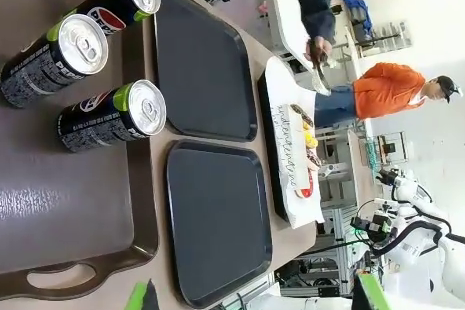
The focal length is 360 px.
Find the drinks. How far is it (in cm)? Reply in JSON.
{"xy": [111, 116], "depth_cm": 31.1}
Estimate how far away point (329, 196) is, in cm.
291.6
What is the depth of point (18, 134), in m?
0.312
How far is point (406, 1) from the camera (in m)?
3.530
